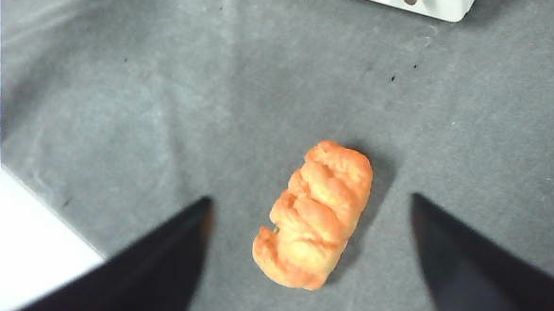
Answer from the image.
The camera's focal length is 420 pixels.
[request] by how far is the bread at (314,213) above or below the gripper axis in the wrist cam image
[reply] Down by 10.4 centimetres
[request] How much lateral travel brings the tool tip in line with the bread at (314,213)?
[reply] Right by 0.3 centimetres
